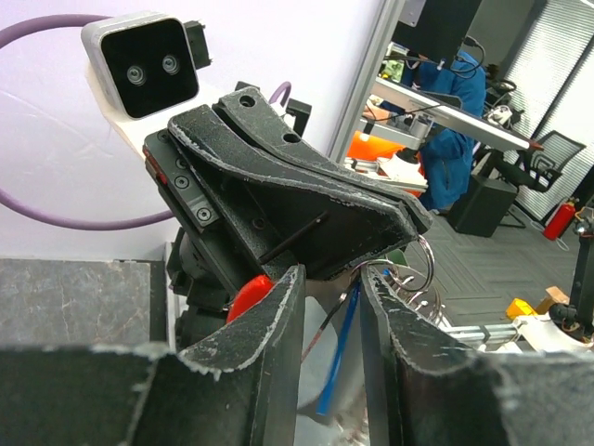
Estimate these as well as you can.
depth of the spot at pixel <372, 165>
Maybe 146 cm.
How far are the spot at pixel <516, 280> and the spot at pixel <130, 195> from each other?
I get 275 cm.
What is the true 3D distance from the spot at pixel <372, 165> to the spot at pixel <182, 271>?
Just about 123 cm.
